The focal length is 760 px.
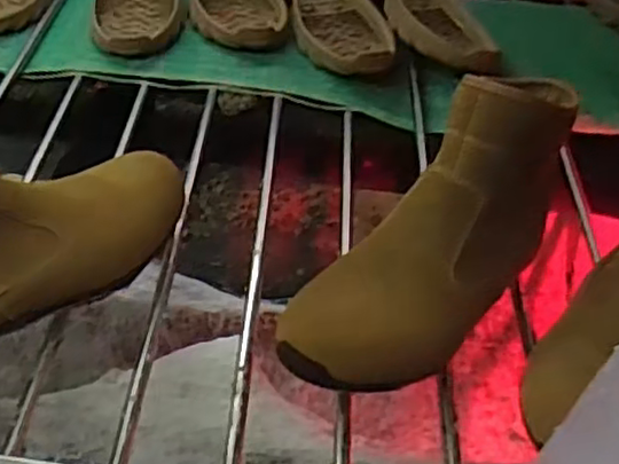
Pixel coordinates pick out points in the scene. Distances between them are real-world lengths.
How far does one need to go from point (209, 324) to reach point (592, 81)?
0.59m

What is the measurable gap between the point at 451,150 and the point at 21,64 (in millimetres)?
483

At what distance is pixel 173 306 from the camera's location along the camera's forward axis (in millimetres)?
658

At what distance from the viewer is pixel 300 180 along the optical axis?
1.03 m

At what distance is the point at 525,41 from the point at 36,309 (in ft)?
2.64

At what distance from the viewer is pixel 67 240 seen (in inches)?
19.95

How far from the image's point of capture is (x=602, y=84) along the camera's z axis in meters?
0.96

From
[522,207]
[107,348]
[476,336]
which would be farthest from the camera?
[476,336]

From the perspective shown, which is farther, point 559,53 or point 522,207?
point 559,53

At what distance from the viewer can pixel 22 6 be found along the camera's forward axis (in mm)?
859

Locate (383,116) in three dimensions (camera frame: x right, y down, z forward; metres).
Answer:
(0.074, -0.118, 0.799)

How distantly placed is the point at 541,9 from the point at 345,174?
527 mm

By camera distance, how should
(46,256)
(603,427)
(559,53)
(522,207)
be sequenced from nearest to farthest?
1. (603,427)
2. (46,256)
3. (522,207)
4. (559,53)

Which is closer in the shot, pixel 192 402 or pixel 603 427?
pixel 603 427

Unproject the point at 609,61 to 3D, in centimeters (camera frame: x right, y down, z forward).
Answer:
(35.4, -20.4, 97.0)

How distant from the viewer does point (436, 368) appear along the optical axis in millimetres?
532

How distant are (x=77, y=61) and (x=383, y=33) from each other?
0.34 metres

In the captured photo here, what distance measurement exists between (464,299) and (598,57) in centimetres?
56.1

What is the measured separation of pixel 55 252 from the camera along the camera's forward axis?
0.50 meters

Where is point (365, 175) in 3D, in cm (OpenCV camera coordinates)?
(7.7, -7.9, 110.2)

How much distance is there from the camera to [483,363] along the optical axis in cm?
78.3

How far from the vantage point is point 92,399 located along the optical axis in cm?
58.3

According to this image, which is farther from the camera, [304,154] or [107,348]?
[304,154]
